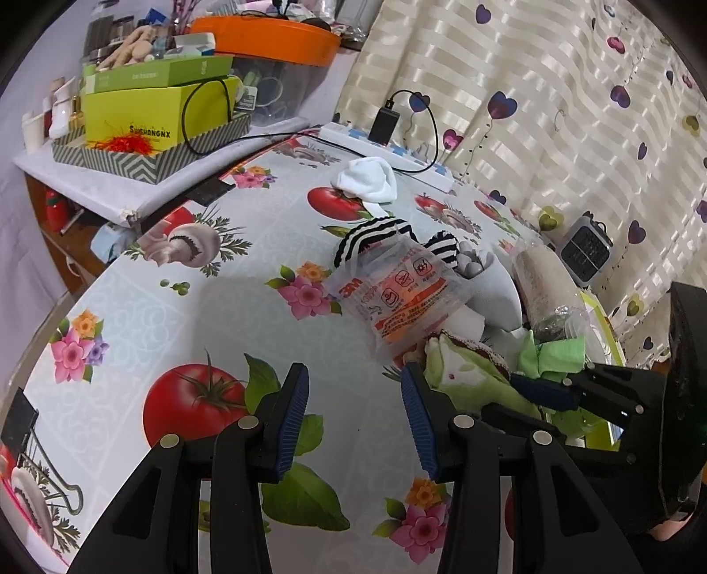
Relative to where the orange-printed plastic packet is, is the power strip closer to the lens or farther from it?
=> farther
Hey, quick question: would the orange-printed plastic packet be narrow enough for the gripper if the fingers open to 2 in?
=> No
Identify the direction, left or right, in which the small grey heater must move to be horizontally centred in the picture.
=> left
When the power strip is the comparison point, does the light green cloth @ [458, 371] sit closer to the camera or farther from it?
=> closer
On the image's horizontal axis, does the small grey heater fall left or right of the power strip?
=> right
The orange-printed plastic packet stays put; if you carried the small grey heater there, would you move it right or left across the image?
=> left
To end up at the small grey heater, should the light green cloth @ [458, 371] be nudged left or right?
=> right
In this wrist-camera image, is the light green cloth @ [458, 371] farther from the camera than the small grey heater or closer to it?
=> closer
